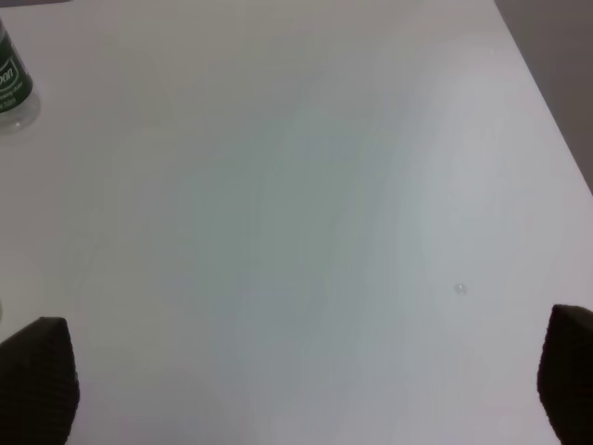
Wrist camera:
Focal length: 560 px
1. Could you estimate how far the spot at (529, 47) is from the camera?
Close to 754 millimeters.
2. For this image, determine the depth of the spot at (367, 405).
Approximately 332 millimeters.
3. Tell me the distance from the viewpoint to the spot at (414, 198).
Depth: 426 millimeters.
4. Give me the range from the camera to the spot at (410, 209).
Looks like 420 millimeters.
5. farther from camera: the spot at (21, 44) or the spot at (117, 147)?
The spot at (21, 44) is farther.
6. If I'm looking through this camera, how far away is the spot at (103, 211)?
That's 418 millimeters.
